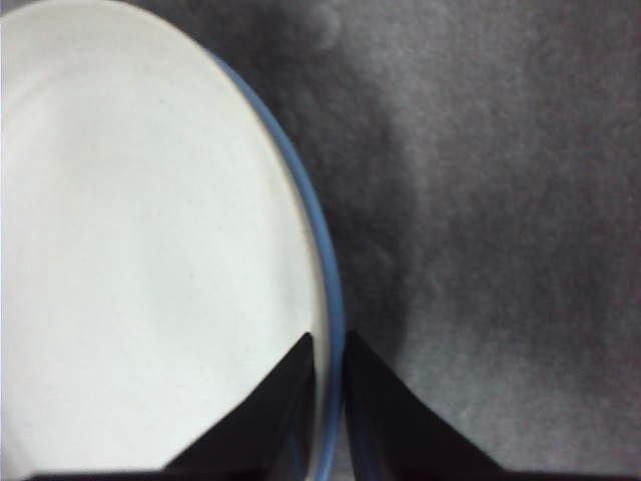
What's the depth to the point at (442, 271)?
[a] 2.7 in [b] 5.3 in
[b]
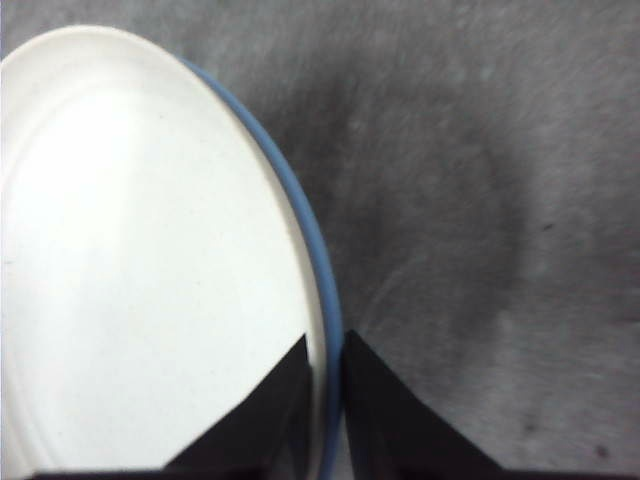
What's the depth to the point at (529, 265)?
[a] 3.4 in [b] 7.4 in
[b]
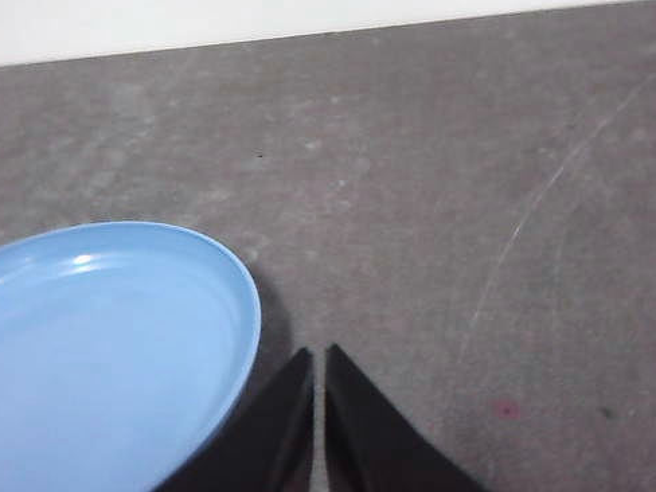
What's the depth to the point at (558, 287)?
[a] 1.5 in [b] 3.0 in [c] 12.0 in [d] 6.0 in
[c]
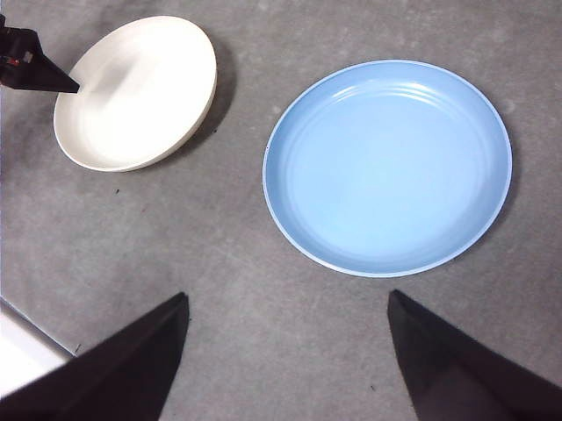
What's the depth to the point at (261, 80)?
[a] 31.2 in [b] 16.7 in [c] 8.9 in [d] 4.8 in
[b]
